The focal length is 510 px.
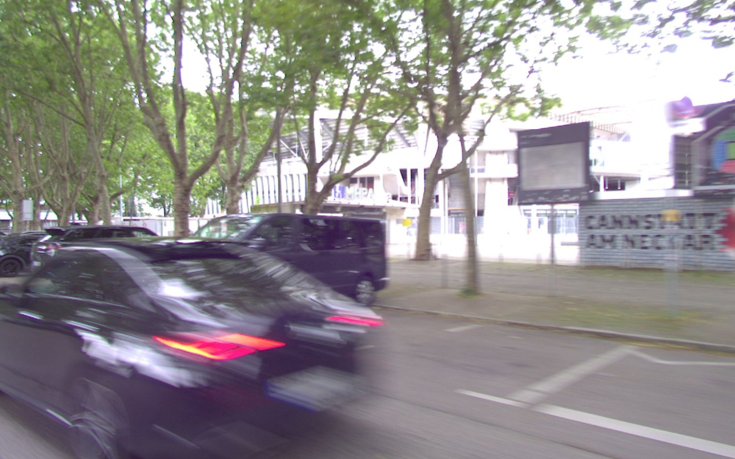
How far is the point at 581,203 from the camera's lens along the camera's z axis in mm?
18282

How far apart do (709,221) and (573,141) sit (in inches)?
194

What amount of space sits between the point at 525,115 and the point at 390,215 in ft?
57.6

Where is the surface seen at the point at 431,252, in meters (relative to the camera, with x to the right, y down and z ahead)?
(2.61, 0.90, 20.96)

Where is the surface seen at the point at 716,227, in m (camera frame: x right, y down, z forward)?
(10.92, -0.06, 15.99)

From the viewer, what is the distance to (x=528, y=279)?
1543 cm

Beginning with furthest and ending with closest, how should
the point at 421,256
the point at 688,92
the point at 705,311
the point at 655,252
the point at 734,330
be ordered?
the point at 421,256, the point at 655,252, the point at 705,311, the point at 688,92, the point at 734,330

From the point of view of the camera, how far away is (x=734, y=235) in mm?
15660

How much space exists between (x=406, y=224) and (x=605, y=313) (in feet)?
105

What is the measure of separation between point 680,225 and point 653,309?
8631mm

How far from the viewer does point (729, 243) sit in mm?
15685

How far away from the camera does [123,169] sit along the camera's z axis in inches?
1589

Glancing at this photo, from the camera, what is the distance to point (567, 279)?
15.1 metres

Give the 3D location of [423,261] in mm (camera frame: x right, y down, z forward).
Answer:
(2299, 1256, 20771)

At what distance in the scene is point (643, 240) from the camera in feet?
57.0

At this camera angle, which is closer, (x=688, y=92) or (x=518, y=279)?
(x=688, y=92)

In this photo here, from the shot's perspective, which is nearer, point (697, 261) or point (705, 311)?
point (705, 311)

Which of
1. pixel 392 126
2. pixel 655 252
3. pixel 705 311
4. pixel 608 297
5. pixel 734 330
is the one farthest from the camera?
pixel 392 126

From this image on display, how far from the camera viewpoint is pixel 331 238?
3423 mm

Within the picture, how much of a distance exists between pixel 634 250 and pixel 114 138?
4219 cm

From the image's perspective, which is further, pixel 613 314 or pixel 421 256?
pixel 421 256

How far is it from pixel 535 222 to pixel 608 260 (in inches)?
651

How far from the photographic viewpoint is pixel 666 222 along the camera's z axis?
1684 centimetres
